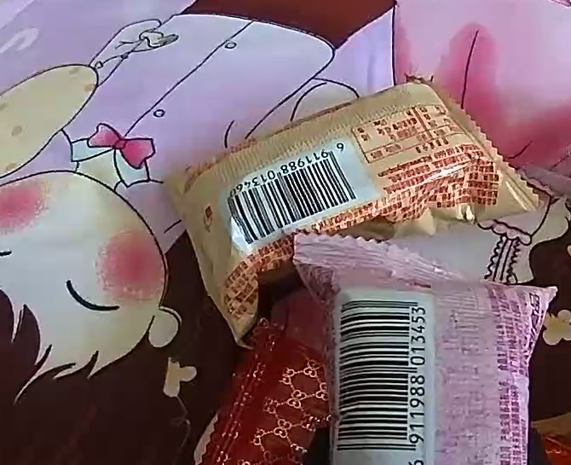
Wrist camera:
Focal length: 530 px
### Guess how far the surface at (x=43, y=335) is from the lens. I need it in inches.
Approximately 6.1 inches.

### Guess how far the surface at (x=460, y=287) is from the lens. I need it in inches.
Approximately 4.1 inches.

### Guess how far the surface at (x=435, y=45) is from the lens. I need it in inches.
Approximately 8.4 inches.

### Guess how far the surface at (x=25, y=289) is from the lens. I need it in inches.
Approximately 6.4 inches.

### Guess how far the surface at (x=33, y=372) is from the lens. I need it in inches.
Approximately 5.8 inches.

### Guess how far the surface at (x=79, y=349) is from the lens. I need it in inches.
Approximately 6.0 inches.

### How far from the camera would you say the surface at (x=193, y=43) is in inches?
Approximately 8.4 inches.

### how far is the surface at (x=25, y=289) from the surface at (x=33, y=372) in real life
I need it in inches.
Approximately 1.1 inches.

